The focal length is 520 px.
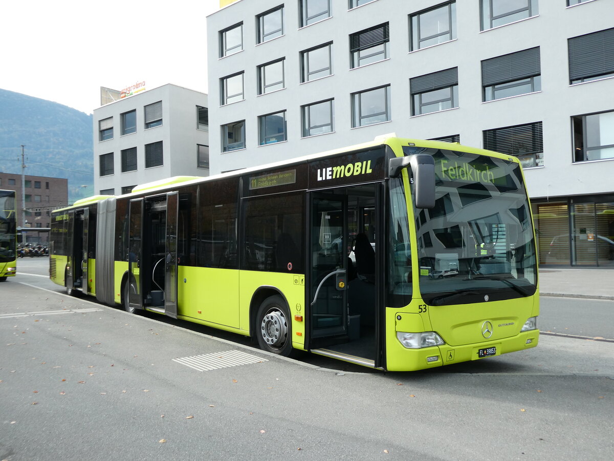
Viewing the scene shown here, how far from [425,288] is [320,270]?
1.67m

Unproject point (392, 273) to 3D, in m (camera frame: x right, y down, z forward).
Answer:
(0.93, 0.46, 5.64)

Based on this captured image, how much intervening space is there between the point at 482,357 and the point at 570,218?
19515 mm

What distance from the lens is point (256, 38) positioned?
108 feet

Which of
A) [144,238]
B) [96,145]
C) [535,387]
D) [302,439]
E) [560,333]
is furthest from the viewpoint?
[96,145]

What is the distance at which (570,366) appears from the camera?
660 centimetres

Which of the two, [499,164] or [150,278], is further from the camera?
[150,278]

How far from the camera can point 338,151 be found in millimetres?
6578

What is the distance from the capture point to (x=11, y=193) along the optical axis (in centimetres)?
2216

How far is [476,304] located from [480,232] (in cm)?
83

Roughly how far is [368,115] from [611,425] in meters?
24.3

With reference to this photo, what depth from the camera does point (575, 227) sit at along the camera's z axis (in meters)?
22.8

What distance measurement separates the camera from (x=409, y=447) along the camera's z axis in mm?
3979

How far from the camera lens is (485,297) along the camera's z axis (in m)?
5.93

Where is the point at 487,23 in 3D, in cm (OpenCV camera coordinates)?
(818, -937, 2358)

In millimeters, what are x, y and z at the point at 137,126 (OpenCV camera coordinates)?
(-14539, -8952, 44688)

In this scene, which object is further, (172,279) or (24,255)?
(24,255)

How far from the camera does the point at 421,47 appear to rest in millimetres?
25578

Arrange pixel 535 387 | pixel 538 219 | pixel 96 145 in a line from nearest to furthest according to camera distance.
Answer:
pixel 535 387 < pixel 538 219 < pixel 96 145

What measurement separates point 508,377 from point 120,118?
46.6 metres

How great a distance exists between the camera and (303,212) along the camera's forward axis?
6938mm

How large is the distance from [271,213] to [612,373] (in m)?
4.75

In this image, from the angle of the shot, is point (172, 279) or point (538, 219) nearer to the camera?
point (172, 279)
